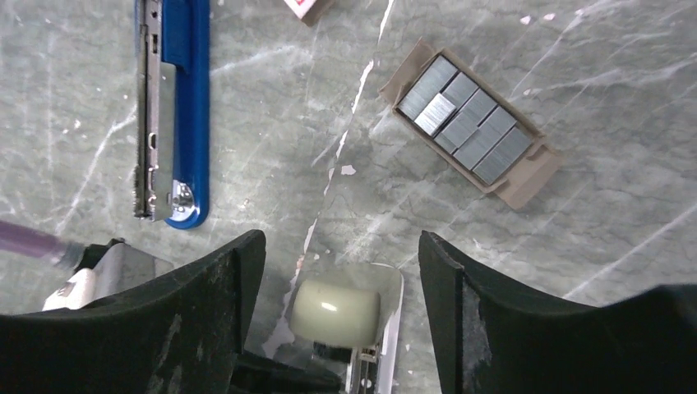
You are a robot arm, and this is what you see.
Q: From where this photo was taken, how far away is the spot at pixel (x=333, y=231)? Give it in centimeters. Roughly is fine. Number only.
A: 22
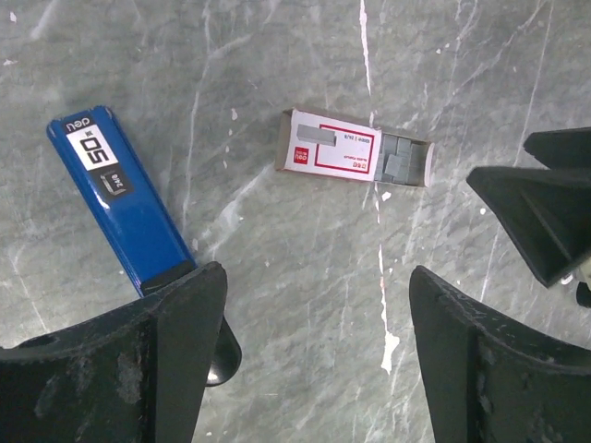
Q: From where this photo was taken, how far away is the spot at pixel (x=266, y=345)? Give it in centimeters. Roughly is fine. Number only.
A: 28
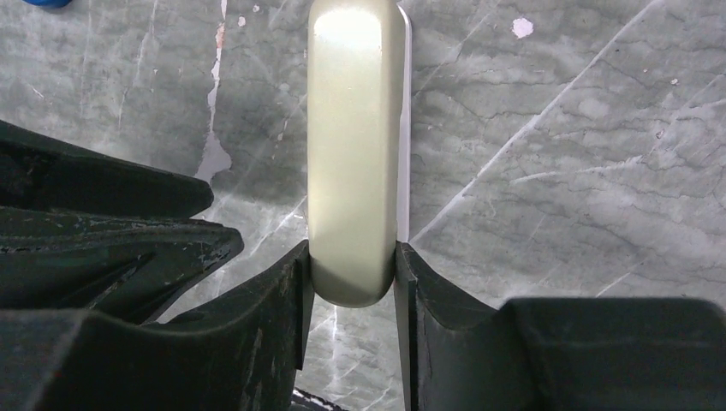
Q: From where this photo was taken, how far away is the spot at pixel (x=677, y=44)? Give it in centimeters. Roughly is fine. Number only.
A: 12
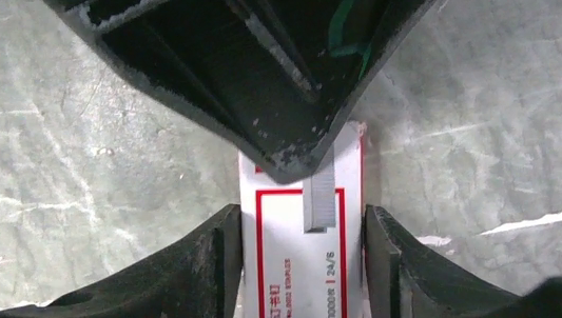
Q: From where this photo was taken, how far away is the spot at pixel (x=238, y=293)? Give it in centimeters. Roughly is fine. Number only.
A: 16
